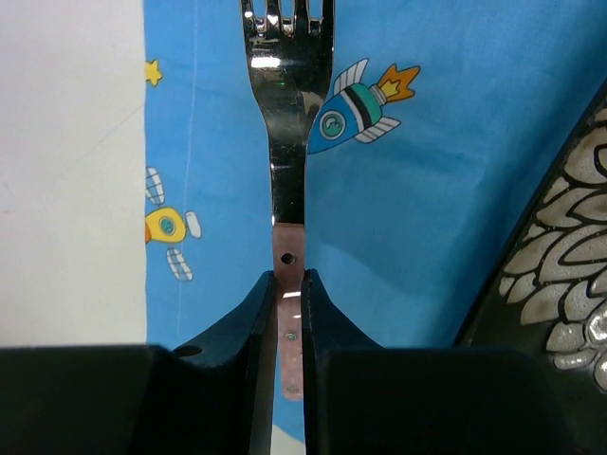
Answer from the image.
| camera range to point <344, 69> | 13.7 cm |
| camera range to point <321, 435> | 3.0 cm |
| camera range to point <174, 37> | 16.8 cm |
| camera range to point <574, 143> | 9.7 cm |
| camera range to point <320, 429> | 2.9 cm |
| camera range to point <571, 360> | 12.6 cm |
